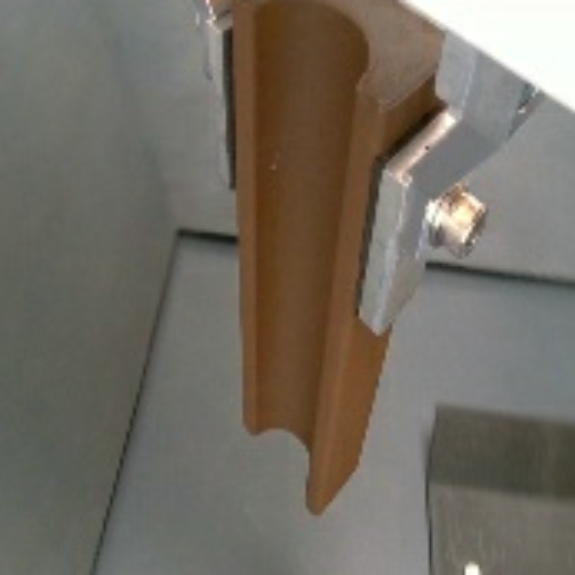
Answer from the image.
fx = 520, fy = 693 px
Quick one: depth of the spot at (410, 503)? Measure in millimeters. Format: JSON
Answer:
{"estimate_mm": 341}
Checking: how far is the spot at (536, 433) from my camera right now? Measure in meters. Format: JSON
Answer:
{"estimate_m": 0.333}
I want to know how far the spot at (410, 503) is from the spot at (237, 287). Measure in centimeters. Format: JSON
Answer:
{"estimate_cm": 18.3}
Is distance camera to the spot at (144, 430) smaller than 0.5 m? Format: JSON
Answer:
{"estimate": true}
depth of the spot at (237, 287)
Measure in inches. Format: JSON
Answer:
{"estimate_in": 16.7}
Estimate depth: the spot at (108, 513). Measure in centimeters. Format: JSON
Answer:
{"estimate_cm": 32.8}
